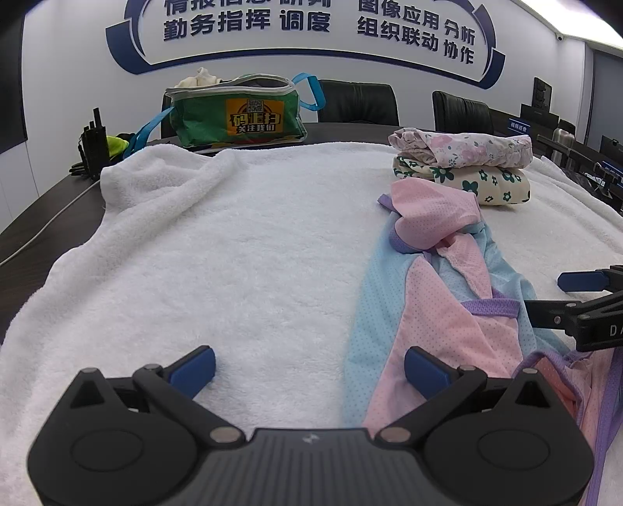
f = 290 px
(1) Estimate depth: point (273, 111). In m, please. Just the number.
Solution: 0.520
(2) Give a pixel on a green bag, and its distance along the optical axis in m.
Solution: (238, 113), 0.506 metres
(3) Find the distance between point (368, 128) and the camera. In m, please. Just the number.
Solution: 0.804
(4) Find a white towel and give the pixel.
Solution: (234, 253)
